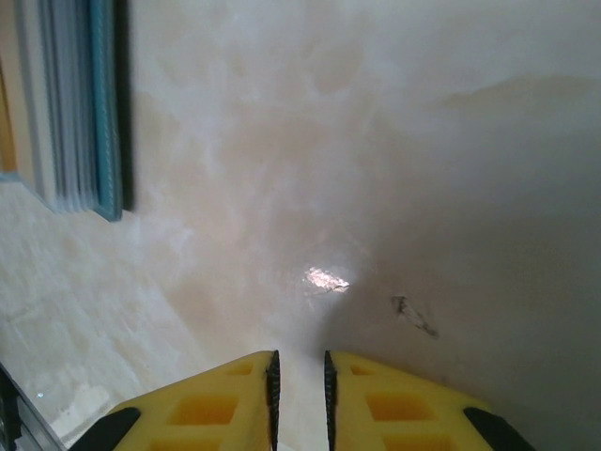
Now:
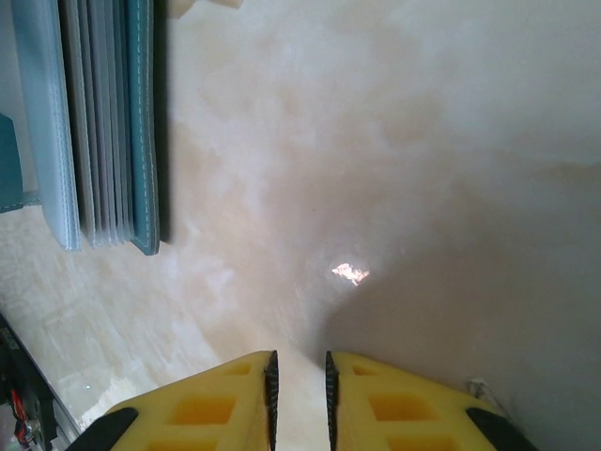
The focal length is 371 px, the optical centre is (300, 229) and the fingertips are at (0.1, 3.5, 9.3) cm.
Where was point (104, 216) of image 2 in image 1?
[66, 184]
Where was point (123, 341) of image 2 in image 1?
[90, 319]
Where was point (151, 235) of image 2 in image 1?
[114, 203]
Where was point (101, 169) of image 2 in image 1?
[64, 139]
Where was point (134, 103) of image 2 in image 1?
[97, 75]
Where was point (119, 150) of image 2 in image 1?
[82, 121]
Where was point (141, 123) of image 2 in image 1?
[103, 93]
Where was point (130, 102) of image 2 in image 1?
[93, 76]
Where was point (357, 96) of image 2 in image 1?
[294, 52]
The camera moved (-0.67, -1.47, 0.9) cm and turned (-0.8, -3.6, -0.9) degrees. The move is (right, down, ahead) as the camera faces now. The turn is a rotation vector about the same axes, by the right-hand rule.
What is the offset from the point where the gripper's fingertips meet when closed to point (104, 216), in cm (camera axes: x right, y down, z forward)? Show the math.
Same point in image 1: (66, 184)
Lens distortion: small
Corrected for the turn = (66, 184) rotated by (0.8, 3.6, 0.9) degrees = (98, 177)
Disparity in y = 177 - 216 = -39 px
Pixels from centre = 177 - 229 = -52 px
Depth = (focal length * move down - pixels from centre * move ahead) / disparity = (371 * (-1.47) - (-52) * 0.9) / (-39) = (-545.37 - (-46.8)) / (-39) = -498.57 / (-39) = 12.8 cm
Right of the camera = (x - centre x) * depth / focal length = (104 - 300) * 12.8 / 371 = -6.8 cm
Down from the camera = (y - centre y) * depth / focal length = (216 - 229) * 12.8 / 371 = -0.4 cm
From the fingertips = (right, down, depth) - fingertips = (-6.8, -0.4, 12.8) - (0.1, 3.5, 9.3) = (-6.9, -3.9, 3.5) cm
Between the fingers? no
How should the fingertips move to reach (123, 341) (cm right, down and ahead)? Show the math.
Same point in image 1: (90, 319)
Lens distortion: small
Corrected for the turn = (90, 319) rotated by (0.8, 3.6, 0.9) degrees = (119, 308)
Disparity in y = 308 - 341 = -33 px
Pixels from centre = 308 - 229 = 79 px
Depth = (focal length * move down - pixels from centre * move ahead) / disparity = (371 * (-1.47) - 79 * 0.9) / (-33) = (-545.37 - 71.1) / (-33) = -616.47 / (-33) = 18.7 cm
Right of the camera = (x - centre x) * depth / focal length = (123 - 300) * 18.7 / 371 = -8.9 cm
Down from the camera = (y - centre y) * depth / focal length = (341 - 229) * 18.7 / 371 = 5.6 cm
From the fingertips = (right, down, depth) - fingertips = (-8.9, 5.6, 18.7) - (0.1, 3.5, 9.3) = (-9.0, 2.1, 9.4) cm
Between the fingers? no
